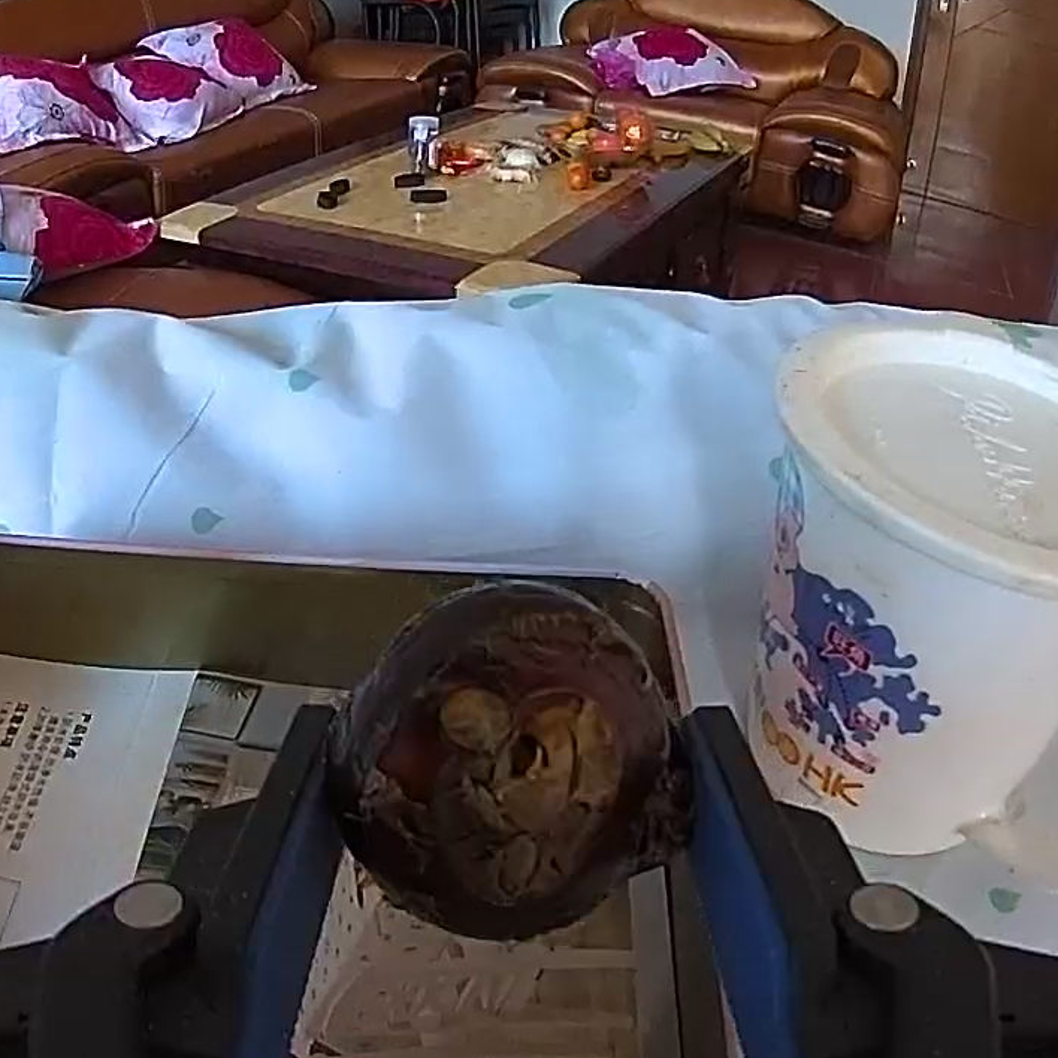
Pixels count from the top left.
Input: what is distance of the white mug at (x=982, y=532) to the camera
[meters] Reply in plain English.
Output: The white mug at (x=982, y=532) is at a depth of 0.14 meters.
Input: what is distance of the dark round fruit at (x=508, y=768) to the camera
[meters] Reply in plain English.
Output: The dark round fruit at (x=508, y=768) is at a depth of 0.10 meters.
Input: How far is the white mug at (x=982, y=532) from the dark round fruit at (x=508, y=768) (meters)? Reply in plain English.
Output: The estimated distance from the dark round fruit at (x=508, y=768) to the white mug at (x=982, y=532) is 0.09 meters.
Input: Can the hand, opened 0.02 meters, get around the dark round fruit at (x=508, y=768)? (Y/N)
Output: N
